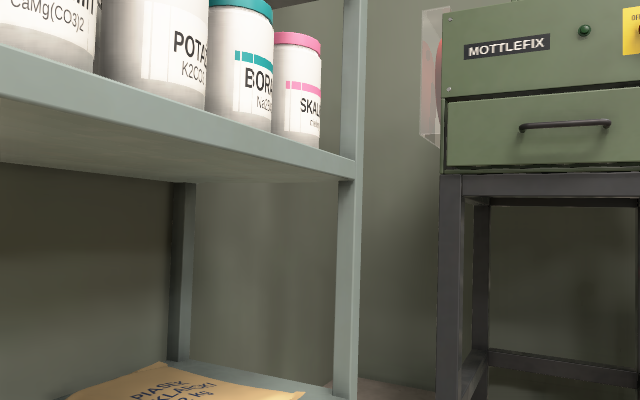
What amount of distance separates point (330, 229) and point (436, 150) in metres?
0.411

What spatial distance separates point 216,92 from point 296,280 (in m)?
0.840

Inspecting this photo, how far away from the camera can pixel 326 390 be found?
2.333 ft

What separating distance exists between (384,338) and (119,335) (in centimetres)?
93.3

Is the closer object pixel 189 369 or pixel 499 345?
pixel 189 369

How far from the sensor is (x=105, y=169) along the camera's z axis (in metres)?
0.640

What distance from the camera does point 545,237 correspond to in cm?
129.8

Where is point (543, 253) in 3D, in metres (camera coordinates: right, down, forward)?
(0.623, 0.149, 1.298)

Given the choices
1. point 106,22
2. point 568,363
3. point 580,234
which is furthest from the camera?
point 580,234

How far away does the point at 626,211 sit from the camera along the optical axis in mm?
1216

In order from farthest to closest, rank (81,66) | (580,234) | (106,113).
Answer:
(580,234) → (81,66) → (106,113)

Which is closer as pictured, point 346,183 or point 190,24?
point 190,24

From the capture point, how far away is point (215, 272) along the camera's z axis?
969mm

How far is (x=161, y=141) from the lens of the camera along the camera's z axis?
15.02 inches

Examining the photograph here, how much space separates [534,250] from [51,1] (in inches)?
51.12

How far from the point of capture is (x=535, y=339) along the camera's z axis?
1.296 meters

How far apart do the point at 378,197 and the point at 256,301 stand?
59.5cm

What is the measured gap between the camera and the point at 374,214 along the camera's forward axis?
5.006 ft

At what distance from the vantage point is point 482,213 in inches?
47.78

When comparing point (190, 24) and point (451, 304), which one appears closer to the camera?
point (190, 24)

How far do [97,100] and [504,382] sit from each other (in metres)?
1.355

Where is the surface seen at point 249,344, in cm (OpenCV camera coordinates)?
(-16.3, 33.5, 108.0)

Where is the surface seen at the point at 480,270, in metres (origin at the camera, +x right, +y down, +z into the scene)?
(0.417, 0.183, 1.209)
